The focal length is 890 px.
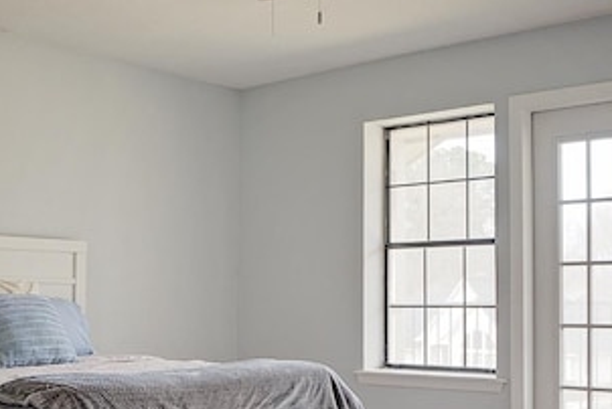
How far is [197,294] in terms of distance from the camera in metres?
5.88

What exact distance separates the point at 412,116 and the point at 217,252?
5.37ft

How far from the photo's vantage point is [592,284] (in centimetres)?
456

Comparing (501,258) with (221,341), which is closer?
(501,258)

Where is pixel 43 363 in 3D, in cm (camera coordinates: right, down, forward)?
(-118, 72, 408)

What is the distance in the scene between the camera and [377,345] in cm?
549

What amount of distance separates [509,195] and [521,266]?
0.39m

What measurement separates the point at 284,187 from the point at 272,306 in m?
0.79

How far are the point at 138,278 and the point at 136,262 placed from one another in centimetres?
10

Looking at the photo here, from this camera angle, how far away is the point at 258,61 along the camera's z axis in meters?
5.56

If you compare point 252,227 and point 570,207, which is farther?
point 252,227

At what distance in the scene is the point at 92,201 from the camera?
5.35 meters

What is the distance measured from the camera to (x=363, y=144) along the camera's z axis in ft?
18.2

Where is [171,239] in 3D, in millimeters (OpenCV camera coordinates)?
(-852, 231, 5765)

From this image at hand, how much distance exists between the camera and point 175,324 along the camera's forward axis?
572cm

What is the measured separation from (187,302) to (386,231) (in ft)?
4.48

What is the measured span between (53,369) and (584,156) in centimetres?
284

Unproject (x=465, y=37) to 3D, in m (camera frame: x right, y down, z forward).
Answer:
(0.89, -0.93, 5.02)

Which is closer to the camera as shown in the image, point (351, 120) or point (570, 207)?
point (570, 207)

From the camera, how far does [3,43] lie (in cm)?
502

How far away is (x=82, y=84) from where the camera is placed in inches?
211
